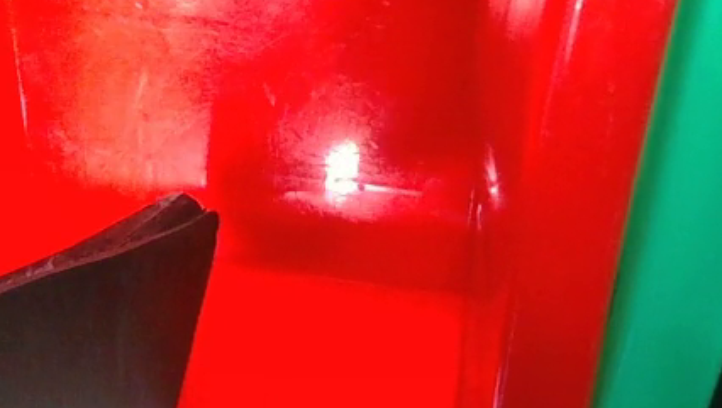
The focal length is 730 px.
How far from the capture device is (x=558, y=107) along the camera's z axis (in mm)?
61

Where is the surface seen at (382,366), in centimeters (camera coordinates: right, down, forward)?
(0.4, 3.2, 14.9)

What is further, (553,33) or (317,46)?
(317,46)

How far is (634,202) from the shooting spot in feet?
0.205

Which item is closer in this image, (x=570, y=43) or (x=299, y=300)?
(x=570, y=43)

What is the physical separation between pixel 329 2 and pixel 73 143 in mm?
67

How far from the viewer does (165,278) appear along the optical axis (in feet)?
0.402

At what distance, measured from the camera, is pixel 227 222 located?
16.6 centimetres

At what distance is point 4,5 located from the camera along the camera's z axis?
157mm

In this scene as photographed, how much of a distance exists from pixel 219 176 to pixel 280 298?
0.097ft

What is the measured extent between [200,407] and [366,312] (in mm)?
39

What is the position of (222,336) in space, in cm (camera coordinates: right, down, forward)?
(-2.8, 2.6, 15.4)

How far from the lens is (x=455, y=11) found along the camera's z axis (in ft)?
0.447

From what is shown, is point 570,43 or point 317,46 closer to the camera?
point 570,43

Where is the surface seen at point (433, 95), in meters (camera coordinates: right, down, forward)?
(0.015, -0.022, 0.145)

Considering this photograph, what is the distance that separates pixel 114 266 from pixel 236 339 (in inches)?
2.10

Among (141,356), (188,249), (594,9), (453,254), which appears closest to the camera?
(594,9)

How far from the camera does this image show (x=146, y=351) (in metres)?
0.116

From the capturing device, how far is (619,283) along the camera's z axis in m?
0.066

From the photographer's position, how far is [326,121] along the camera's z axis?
152 millimetres

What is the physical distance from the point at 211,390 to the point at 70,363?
5.5 centimetres

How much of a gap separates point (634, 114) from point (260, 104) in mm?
104

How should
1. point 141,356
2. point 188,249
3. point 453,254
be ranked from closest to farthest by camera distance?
point 141,356
point 188,249
point 453,254
